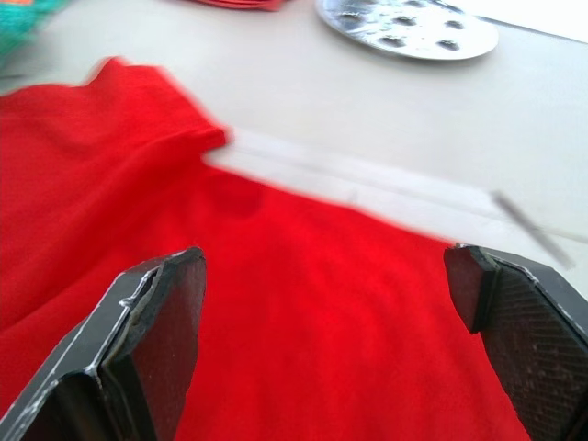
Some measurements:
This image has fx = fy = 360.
I need to know if pixel (571, 306) is closer than 10cm to the camera. Write 1 for yes and 0 for no.

1

Where along the depth axis is pixel (370, 204), counting from the camera?

21.0cm

What is the depth value of pixel (518, 395)?

7.2cm

Pixel (267, 13) or pixel (441, 205): which one is nearer the camera?

Pixel (441, 205)

